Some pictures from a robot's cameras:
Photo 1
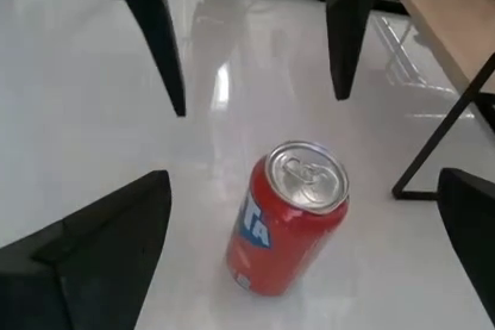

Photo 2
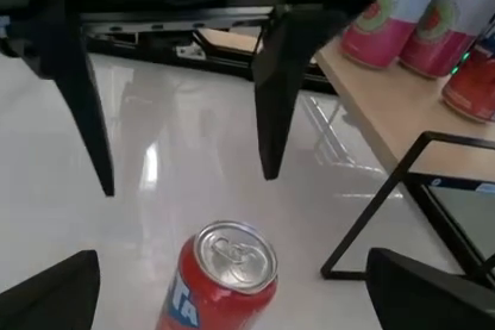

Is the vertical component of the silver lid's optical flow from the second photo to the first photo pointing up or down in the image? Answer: up
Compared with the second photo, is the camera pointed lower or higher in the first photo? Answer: lower
